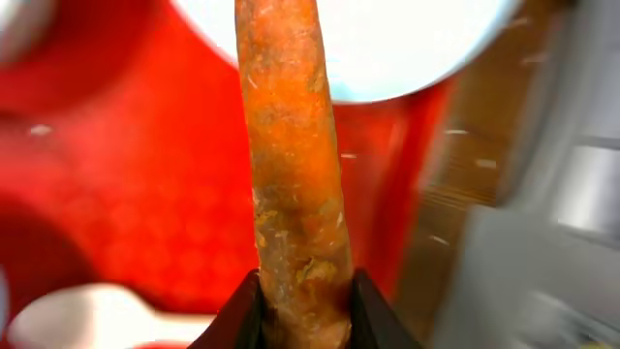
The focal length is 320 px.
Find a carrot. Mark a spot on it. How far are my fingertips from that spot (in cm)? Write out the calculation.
Where the fingertips would meet: pixel (307, 287), depth ≈ 9.5 cm
Carrot: pixel (300, 226), depth ≈ 7.4 cm
Forward = object depth − fingertip depth = 7.4 − 9.5 = -2.1 cm
Right of the fingertips ≈ -0.1 cm
Down from the fingertips ≈ -2.2 cm
Distance = √(forward² + right² + down²) = √((-2.1)² + (-0.1)² + (-2.2)²) = 3.0 cm
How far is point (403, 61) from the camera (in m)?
0.157
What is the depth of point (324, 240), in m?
0.075
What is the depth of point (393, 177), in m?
0.180
